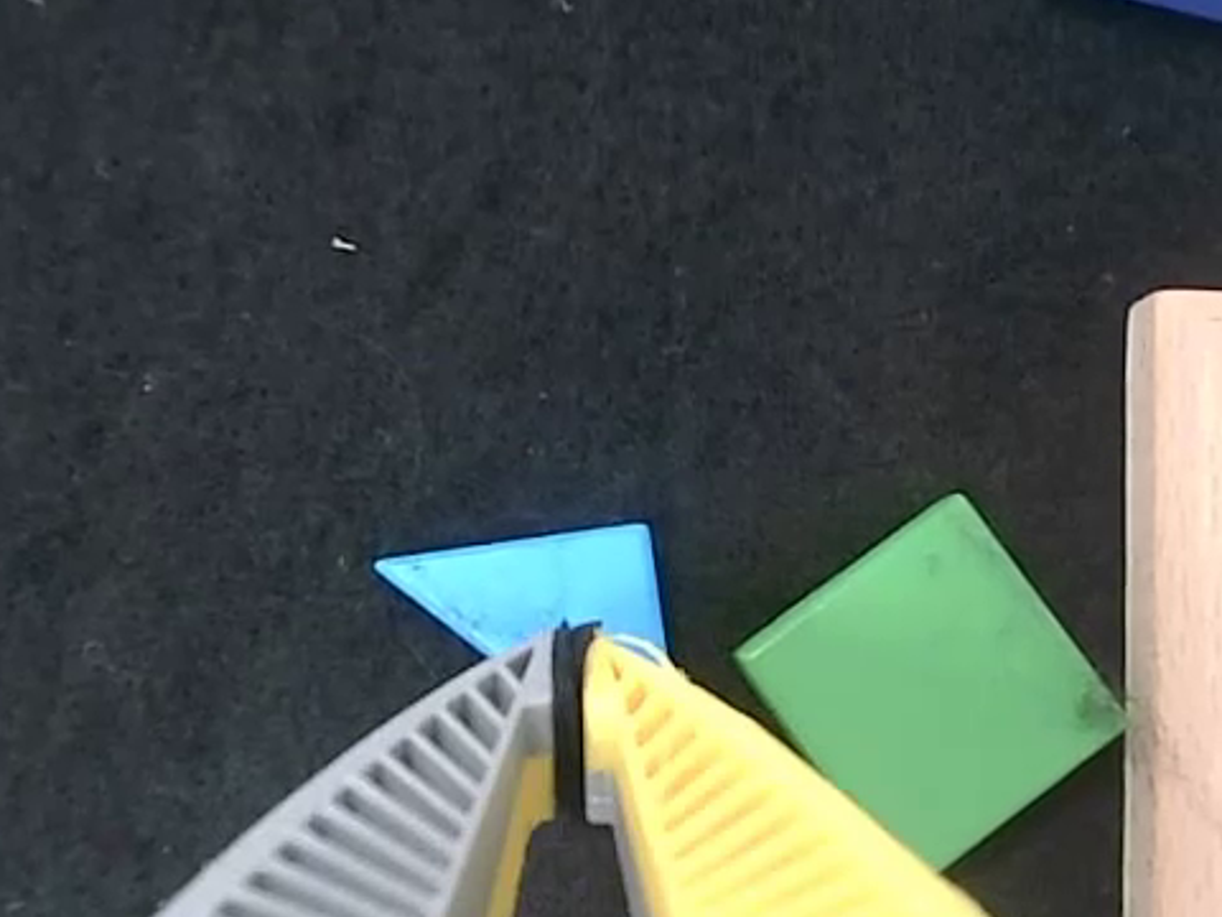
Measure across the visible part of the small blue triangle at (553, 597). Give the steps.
True size ≈ 2.8 cm
Endpoints: (432, 614), (657, 584)
Size in the image = √((657 − 432)² + (614 − 584)²) = 227 px
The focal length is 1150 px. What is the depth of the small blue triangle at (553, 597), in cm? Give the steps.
Distance from the camera = focal length × true size / size in the image = 1150 × 2.8 / 227 = 14.2 cm
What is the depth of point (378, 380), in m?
0.151
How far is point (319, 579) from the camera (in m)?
0.147
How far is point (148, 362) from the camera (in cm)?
15.1
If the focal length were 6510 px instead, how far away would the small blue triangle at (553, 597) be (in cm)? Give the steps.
Distance from the camera = focal length × true size / size in the image = 6510 × 2.8 / 227 = 80.3 cm
